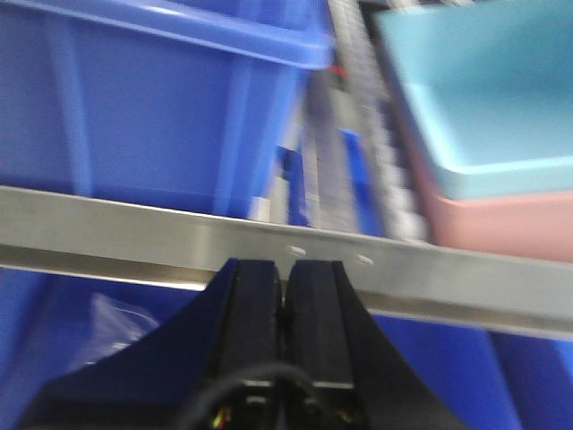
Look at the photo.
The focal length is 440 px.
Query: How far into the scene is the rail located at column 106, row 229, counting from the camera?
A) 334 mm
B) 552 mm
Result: A
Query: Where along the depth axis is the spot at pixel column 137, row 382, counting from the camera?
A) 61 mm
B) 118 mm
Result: A
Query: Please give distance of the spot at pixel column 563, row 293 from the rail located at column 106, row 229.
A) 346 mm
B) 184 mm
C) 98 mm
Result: A
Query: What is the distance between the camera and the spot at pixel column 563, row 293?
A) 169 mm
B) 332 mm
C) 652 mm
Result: B
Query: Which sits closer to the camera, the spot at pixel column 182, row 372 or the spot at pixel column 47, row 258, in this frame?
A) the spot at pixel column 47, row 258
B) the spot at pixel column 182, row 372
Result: B
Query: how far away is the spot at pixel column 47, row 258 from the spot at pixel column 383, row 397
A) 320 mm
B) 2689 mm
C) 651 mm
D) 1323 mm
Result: A
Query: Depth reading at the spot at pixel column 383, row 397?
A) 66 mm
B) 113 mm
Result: A
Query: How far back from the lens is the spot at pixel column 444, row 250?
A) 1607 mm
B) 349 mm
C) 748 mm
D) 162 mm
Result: B
